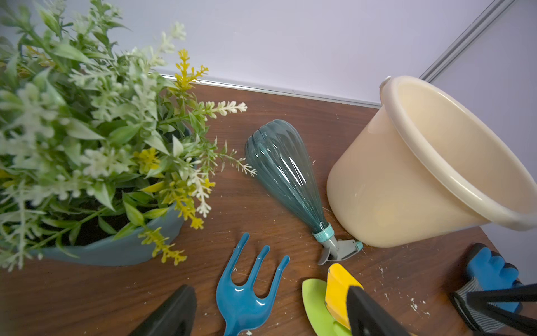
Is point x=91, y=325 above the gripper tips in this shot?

Nope

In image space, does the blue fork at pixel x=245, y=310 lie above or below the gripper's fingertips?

Below

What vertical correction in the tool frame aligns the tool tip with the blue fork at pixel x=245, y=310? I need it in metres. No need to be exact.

Down 0.14 metres

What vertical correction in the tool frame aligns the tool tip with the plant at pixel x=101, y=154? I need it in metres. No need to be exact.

Up 0.06 metres

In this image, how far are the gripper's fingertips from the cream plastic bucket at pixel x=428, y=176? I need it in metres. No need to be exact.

0.19 metres

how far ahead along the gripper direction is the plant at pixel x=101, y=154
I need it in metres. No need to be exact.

0.02 metres

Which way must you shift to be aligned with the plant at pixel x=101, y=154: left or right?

Left

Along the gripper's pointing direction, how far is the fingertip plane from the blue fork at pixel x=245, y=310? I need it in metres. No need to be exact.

0.07 metres

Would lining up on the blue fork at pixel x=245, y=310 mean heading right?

Nope

